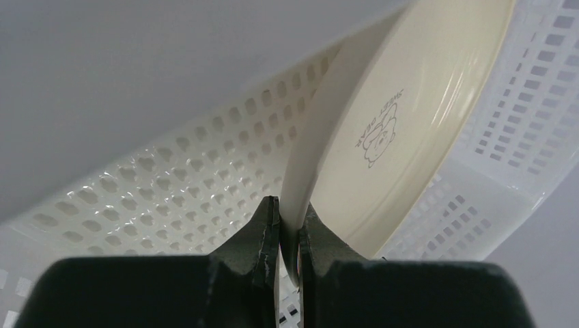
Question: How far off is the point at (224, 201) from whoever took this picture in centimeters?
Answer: 19.3 centimeters.

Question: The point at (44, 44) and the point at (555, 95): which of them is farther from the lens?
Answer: The point at (555, 95) sits farther back.

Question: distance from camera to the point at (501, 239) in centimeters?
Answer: It's roughly 25.0 centimeters from the lens.

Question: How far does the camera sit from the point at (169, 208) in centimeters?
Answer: I'd say 17.0 centimeters.

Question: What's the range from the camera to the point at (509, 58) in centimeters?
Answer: It's 20.7 centimeters away.

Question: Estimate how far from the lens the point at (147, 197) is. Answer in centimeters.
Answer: The depth is 15.7 centimeters.

